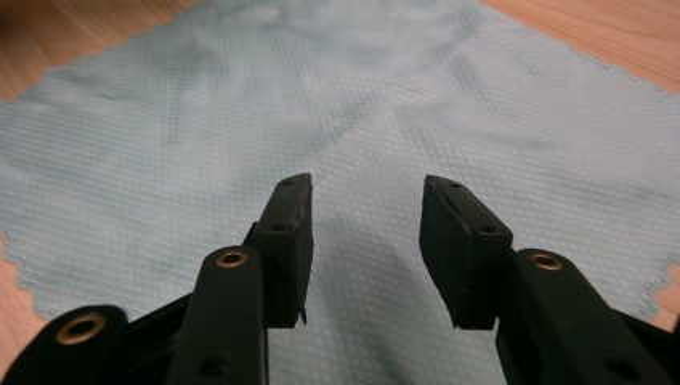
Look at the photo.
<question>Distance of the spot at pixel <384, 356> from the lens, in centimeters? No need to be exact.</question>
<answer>11 centimeters.</answer>
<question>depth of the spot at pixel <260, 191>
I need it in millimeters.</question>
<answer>135 millimeters.</answer>
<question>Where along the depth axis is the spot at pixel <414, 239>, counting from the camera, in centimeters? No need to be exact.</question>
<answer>12 centimeters.</answer>
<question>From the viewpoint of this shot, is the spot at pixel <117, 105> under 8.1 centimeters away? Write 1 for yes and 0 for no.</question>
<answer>0</answer>
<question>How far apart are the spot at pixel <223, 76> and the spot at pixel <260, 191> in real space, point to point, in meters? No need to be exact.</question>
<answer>0.07 meters.</answer>
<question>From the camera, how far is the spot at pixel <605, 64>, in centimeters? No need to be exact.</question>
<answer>17 centimeters.</answer>
